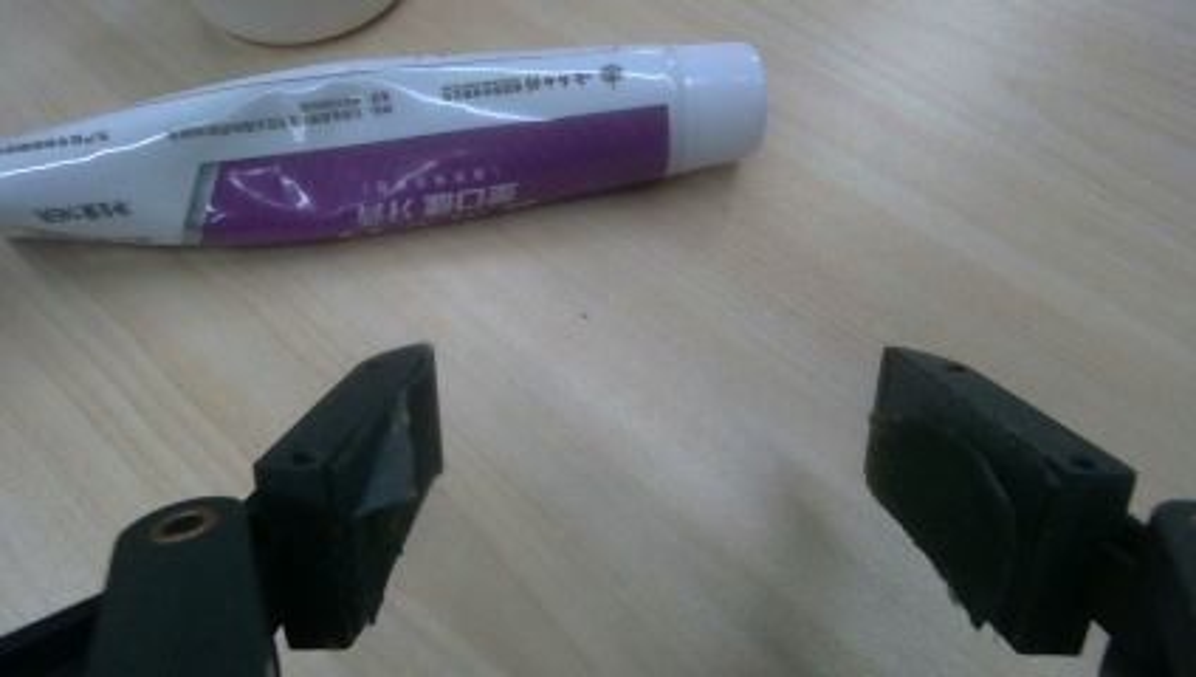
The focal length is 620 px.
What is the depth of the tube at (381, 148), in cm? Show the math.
Physical size ≈ 3.8 cm
Edges: (372, 60), (391, 231)
Size in the image = √((391 − 372)² + (231 − 60)²) = 172 px
Depth = focal length × physical size / size in the image = 620 × 3.8 / 172 = 13.7 cm
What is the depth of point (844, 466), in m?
0.128
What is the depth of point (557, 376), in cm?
13.8
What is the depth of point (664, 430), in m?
0.132
